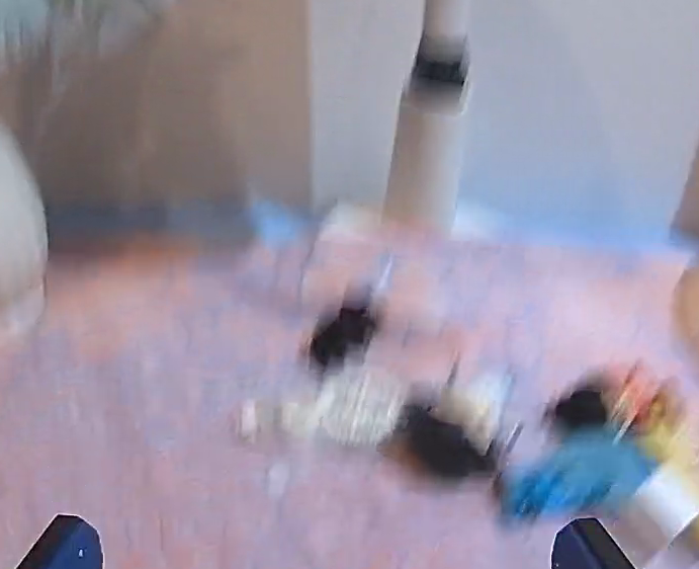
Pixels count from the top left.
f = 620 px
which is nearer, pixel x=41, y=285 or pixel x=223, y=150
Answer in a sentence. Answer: In the comparison between pixel x=41, y=285 and pixel x=223, y=150, the closer to the camera is pixel x=41, y=285.
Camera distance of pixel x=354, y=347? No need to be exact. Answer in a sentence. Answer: Pixel x=354, y=347 lies at roughly 330 millimeters from the camera.
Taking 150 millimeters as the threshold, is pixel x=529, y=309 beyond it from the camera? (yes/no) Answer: Yes.
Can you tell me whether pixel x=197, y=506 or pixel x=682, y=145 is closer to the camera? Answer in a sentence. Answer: In this photo, of pixel x=197, y=506 and pixel x=682, y=145, the one closer to the camera is pixel x=197, y=506.
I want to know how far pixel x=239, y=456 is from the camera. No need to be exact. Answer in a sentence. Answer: From the lens, pixel x=239, y=456 is about 274 millimeters away.
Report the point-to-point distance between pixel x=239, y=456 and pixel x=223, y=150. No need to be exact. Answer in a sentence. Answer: The distance from pixel x=239, y=456 to pixel x=223, y=150 is 267 millimeters.
